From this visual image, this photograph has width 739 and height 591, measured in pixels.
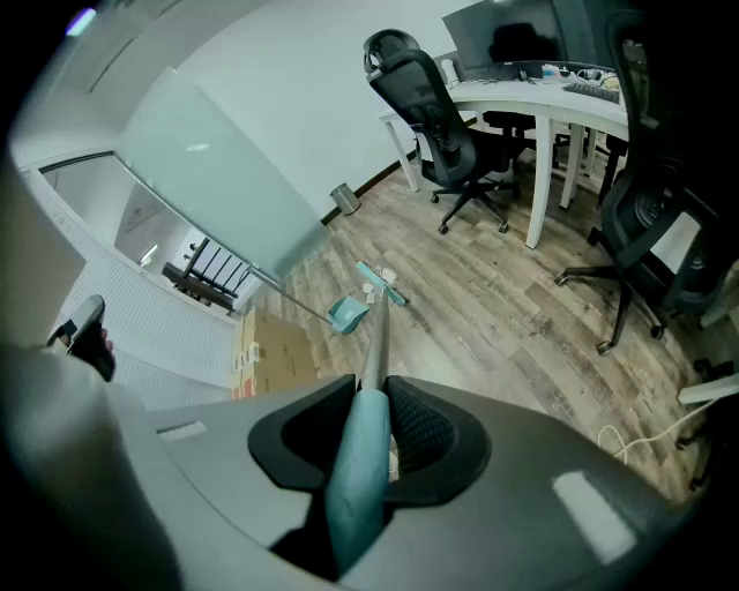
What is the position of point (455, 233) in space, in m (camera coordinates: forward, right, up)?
(1.051, 0.541, 0.381)

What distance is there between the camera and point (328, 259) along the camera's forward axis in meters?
1.624

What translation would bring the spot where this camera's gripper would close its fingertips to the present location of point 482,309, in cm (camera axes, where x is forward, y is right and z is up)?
(65.5, 53.5, -3.6)

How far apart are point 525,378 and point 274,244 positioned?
85.31 inches

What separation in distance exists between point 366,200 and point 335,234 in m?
0.555

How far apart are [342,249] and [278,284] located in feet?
3.103

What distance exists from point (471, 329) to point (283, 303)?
5.404 ft

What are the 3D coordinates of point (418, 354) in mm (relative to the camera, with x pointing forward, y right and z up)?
(810, 223, -312)

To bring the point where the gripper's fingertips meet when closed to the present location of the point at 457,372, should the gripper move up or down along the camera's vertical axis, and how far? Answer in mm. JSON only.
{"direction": "down", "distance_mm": 305}

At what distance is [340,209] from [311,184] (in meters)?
0.457

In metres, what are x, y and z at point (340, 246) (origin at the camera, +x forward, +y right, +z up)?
(1.630, -0.319, 0.436)

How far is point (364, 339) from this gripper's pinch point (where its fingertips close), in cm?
92.7

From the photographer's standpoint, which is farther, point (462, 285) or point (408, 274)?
point (408, 274)

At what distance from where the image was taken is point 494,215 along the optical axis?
96.4cm

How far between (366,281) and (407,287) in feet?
1.053

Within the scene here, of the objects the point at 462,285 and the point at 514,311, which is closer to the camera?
the point at 514,311

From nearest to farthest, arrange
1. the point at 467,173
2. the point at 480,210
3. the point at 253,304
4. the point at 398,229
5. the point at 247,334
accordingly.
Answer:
the point at 467,173, the point at 247,334, the point at 480,210, the point at 398,229, the point at 253,304

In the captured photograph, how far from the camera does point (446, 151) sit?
2.242ft

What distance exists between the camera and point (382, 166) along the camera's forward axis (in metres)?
1.842

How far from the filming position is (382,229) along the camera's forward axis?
1.438 meters

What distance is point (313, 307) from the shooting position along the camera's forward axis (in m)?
1.377

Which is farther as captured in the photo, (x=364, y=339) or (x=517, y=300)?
(x=364, y=339)

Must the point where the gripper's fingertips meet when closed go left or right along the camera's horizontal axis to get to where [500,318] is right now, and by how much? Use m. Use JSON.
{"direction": "right", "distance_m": 0.598}

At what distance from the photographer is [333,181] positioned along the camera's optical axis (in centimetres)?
175.2

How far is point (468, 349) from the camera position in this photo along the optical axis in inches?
27.99

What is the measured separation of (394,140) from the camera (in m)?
1.100

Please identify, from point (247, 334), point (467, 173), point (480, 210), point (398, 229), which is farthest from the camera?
point (398, 229)
